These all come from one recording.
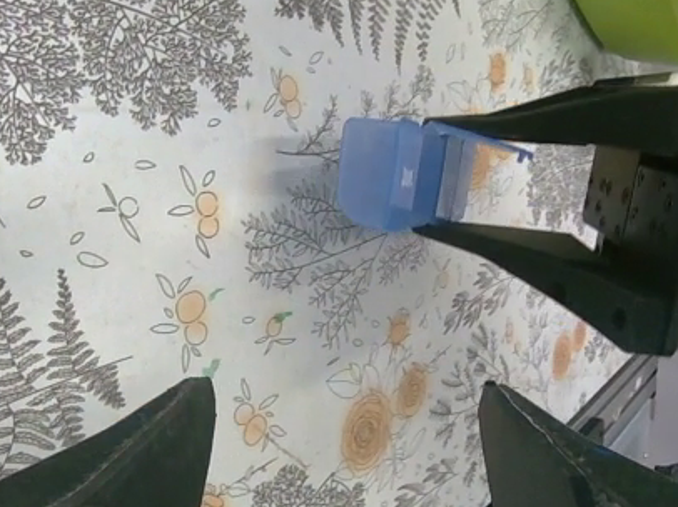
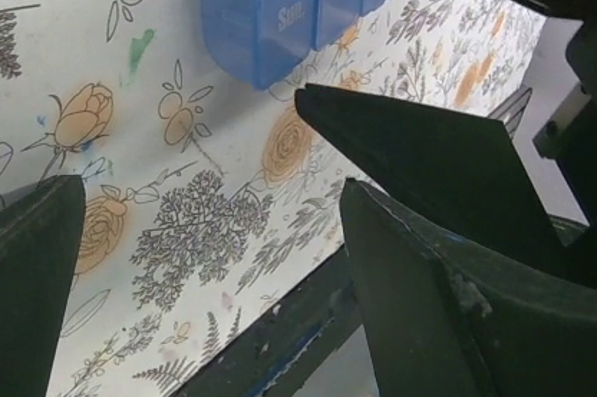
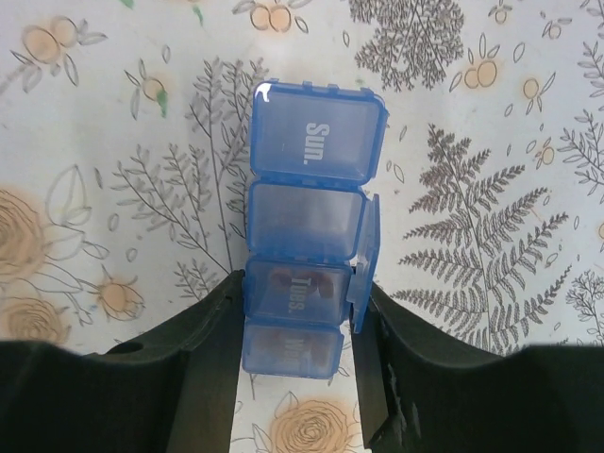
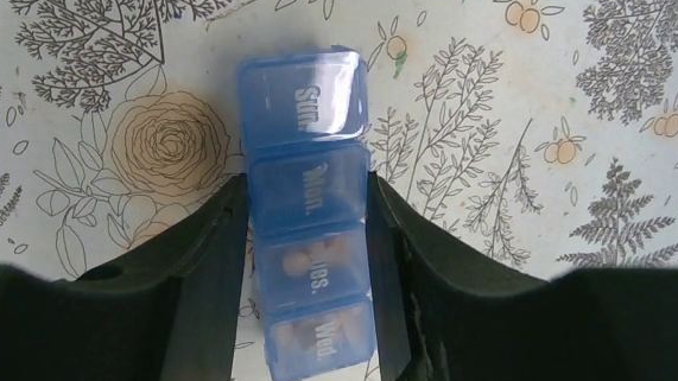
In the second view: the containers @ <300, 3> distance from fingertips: 5.9 centimetres.
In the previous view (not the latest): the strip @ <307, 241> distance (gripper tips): 2.8 centimetres.
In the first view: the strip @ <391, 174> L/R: Right.
